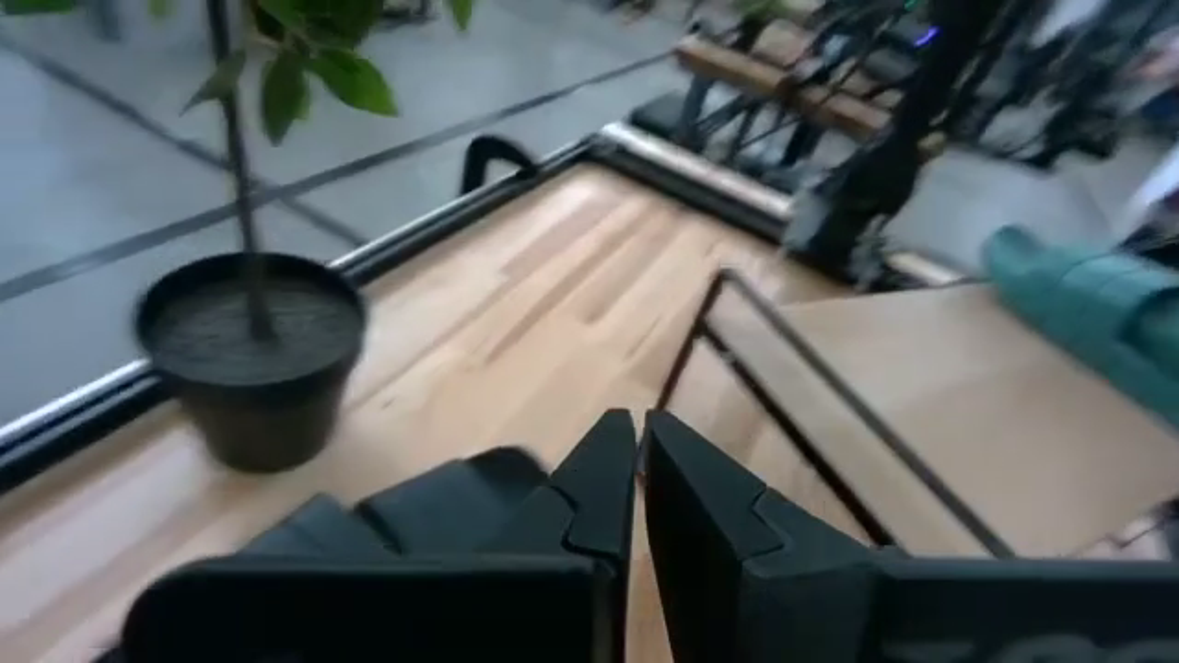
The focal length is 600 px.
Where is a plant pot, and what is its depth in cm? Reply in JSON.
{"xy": [255, 387], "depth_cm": 30.7}
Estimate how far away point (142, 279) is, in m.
1.665
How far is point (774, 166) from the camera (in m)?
2.761
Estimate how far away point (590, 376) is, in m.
0.532
